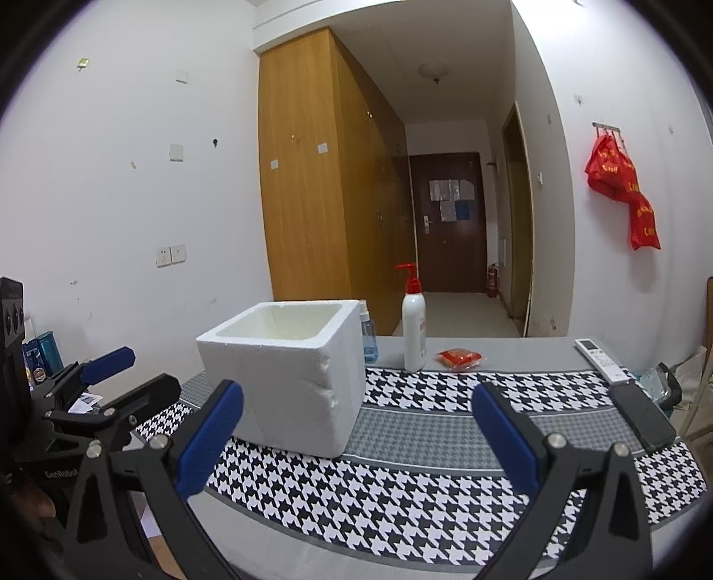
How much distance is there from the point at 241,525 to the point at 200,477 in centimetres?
23.5

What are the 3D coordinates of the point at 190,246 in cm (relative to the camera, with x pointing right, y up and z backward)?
(-85.0, 28.9, -118.7)

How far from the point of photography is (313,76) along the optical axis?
1.298 m

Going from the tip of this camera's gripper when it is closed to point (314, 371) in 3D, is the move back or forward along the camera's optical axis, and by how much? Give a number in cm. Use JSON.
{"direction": "forward", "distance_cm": 14.1}

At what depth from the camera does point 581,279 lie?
3.416 feet

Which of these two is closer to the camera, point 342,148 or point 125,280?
point 125,280

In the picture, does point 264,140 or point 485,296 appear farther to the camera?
point 485,296

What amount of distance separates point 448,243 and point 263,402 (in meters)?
3.832

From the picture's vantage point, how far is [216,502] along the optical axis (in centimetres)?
22.6

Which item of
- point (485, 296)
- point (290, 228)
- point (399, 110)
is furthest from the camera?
point (485, 296)

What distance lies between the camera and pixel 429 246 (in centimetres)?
382.9

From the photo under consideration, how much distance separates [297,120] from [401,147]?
7.075ft

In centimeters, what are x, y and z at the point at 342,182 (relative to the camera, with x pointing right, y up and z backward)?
(-8.3, 70.7, -149.0)

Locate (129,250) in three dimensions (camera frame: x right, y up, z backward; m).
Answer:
(-0.986, 0.228, -0.857)

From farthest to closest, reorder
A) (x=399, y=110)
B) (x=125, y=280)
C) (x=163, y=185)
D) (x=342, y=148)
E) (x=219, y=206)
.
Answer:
(x=399, y=110) → (x=342, y=148) → (x=219, y=206) → (x=163, y=185) → (x=125, y=280)

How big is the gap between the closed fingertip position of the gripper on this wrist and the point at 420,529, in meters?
0.203

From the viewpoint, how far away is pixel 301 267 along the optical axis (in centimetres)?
172.0

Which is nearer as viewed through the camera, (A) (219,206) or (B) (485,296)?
(A) (219,206)

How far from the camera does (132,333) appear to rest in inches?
34.97

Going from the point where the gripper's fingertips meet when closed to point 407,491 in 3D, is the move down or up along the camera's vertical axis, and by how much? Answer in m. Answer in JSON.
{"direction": "down", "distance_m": 0.169}

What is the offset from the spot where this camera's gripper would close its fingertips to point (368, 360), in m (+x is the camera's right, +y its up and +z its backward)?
(0.022, -0.082, -0.433)

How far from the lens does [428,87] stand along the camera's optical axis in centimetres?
221.2

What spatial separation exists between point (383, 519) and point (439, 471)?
0.297 feet

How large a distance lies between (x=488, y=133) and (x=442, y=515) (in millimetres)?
4253

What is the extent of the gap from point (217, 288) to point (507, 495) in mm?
1528

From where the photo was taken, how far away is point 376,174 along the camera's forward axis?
209.7 centimetres

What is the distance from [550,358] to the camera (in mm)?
453
